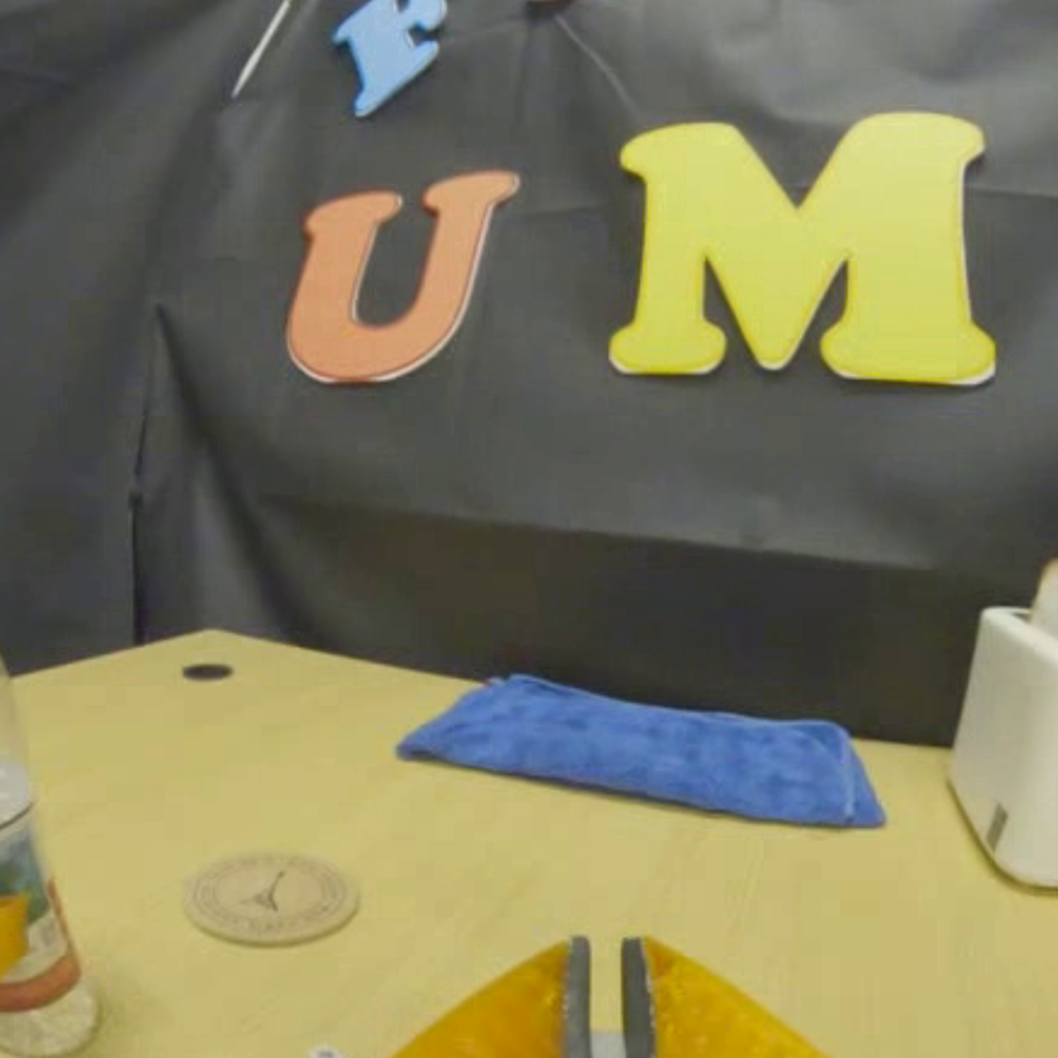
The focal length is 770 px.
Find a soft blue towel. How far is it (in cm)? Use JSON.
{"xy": [754, 766], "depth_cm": 56.4}
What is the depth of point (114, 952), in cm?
27.2
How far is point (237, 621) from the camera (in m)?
0.961
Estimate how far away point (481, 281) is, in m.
0.784
